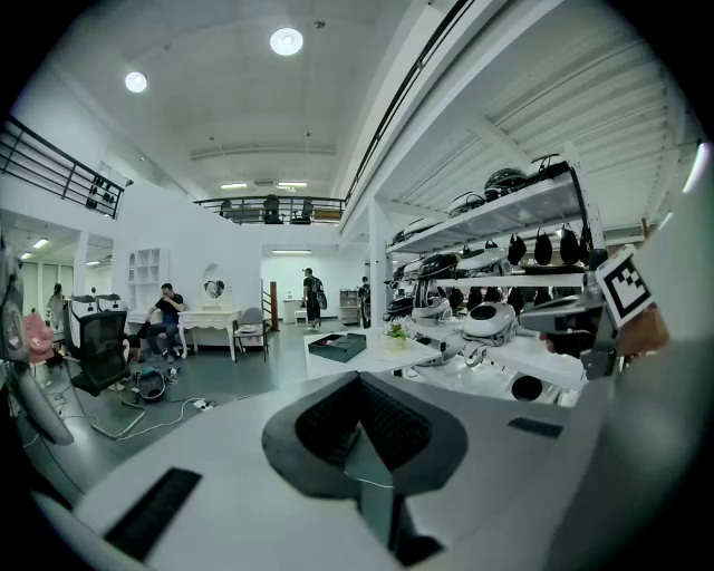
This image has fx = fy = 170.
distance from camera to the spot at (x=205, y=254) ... 94.7 in
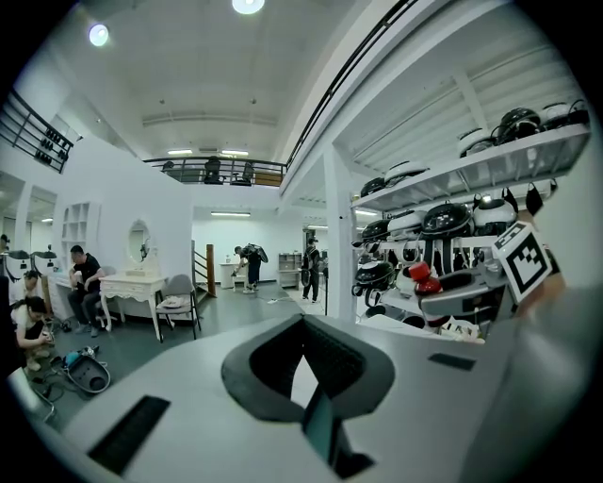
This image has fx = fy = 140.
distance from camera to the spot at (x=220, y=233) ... 168.5 in
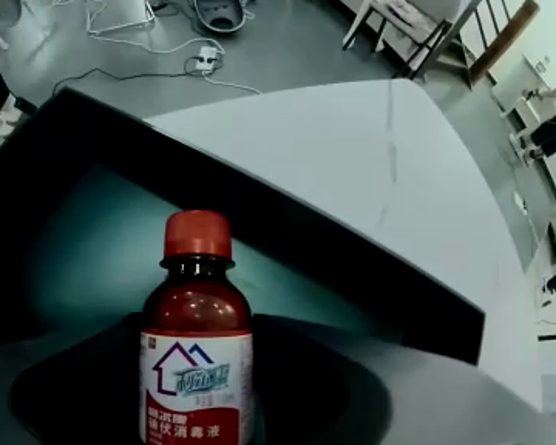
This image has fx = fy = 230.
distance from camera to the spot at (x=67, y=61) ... 34.8 in
